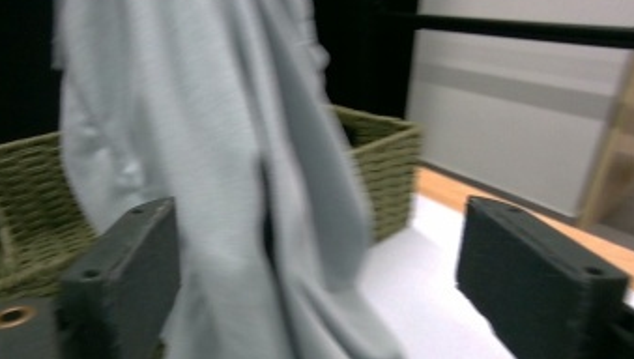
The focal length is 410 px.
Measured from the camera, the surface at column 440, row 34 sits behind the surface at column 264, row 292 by 1443 mm.
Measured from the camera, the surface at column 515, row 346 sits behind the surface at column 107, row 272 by 21 mm.
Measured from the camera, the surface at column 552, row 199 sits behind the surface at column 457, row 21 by 259 mm.
